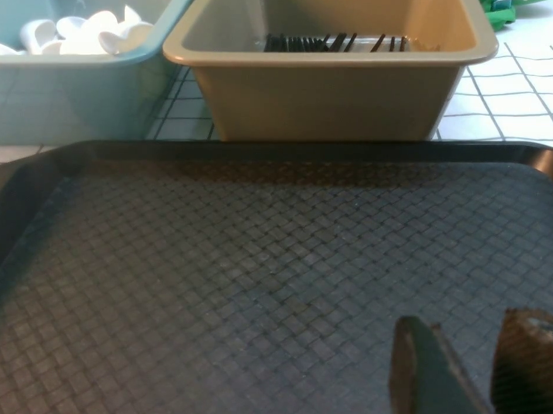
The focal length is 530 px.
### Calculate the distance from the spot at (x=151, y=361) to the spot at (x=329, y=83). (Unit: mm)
226 mm

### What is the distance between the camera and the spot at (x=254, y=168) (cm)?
41.6 cm

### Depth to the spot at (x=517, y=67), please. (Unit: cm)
54.1 cm

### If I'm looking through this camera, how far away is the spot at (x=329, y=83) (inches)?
15.2 in

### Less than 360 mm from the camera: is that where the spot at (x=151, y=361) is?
Yes

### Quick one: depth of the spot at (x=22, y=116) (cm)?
43.5 cm

